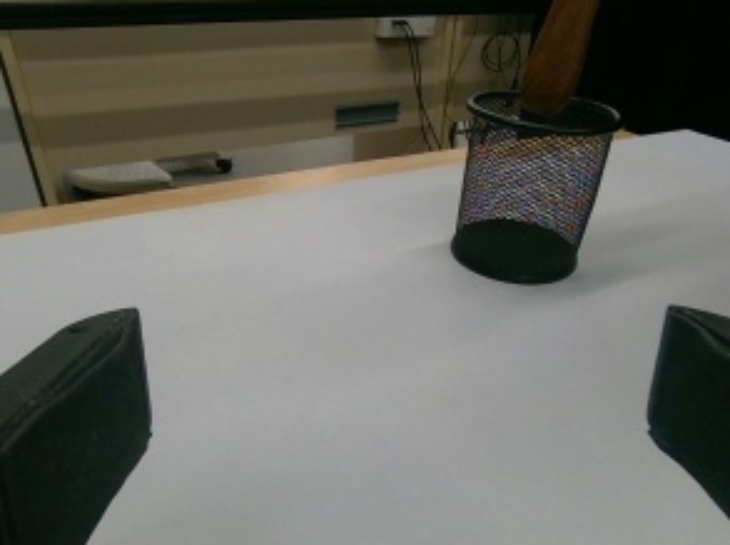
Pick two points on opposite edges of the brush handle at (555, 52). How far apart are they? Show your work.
Actual size ~ 2.9 cm
Endpoints: (534, 47), (582, 60)
Size in pixels = sqrt((582 - 534)**2 + (60 - 47)**2) = 50 px
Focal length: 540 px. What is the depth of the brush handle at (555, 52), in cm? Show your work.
Distance from the camera = focal length * actual size / size in pixels = 540 * 2.9 / 50 = 31.3 cm
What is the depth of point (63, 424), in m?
0.07
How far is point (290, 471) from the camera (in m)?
0.21
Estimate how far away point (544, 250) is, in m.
0.33
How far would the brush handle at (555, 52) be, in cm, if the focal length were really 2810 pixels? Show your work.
Distance from the camera = focal length * actual size / size in pixels = 2810 * 2.9 / 50 = 163.0 cm
